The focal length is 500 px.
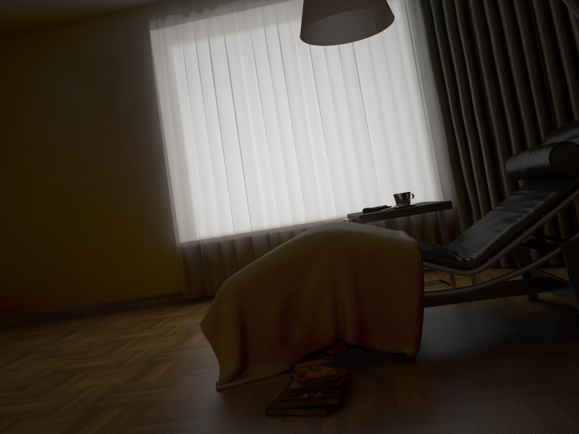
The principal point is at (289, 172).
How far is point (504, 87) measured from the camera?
318cm

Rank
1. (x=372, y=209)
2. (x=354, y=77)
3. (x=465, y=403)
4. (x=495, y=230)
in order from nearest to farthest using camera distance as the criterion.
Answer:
(x=465, y=403) < (x=495, y=230) < (x=372, y=209) < (x=354, y=77)

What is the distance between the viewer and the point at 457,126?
11.4 ft

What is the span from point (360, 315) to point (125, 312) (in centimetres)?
268

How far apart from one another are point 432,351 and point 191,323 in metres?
1.71

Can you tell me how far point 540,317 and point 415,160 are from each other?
177cm

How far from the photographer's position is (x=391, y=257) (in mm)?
1874

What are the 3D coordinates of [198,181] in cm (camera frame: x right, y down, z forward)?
(-72, 8, 392)

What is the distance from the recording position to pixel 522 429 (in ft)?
3.96

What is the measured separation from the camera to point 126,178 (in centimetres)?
409

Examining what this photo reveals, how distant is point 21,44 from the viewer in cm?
429

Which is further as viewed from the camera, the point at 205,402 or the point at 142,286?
the point at 142,286

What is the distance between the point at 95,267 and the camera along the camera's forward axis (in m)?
4.10

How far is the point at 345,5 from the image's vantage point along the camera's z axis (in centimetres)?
216

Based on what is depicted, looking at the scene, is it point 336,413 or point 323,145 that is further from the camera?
point 323,145

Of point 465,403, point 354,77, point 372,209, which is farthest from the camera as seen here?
point 354,77

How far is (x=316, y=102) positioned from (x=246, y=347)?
7.51 ft

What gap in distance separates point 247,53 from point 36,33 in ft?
6.22

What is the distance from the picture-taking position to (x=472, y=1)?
329 cm

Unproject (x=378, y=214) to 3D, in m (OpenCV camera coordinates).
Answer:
(0.47, 0.22, 2.64)

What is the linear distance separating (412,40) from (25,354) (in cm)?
333

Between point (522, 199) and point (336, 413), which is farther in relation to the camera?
point (522, 199)

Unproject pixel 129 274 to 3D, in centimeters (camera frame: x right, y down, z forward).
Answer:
(-130, 84, 405)
